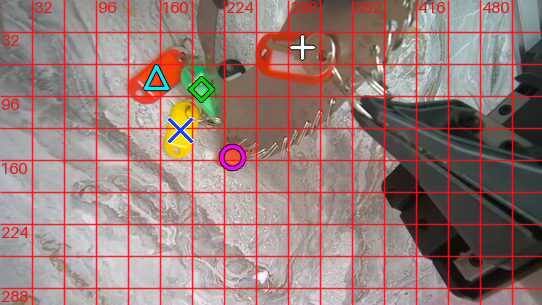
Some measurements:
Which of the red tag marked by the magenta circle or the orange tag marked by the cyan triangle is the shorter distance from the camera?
The orange tag

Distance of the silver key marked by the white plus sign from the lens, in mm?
105 mm

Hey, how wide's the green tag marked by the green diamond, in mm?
20 mm

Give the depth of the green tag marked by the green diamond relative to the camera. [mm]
172 mm

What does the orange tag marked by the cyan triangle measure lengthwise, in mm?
49 mm

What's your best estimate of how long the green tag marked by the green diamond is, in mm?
36 mm

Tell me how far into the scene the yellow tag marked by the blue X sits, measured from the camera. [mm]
185 mm

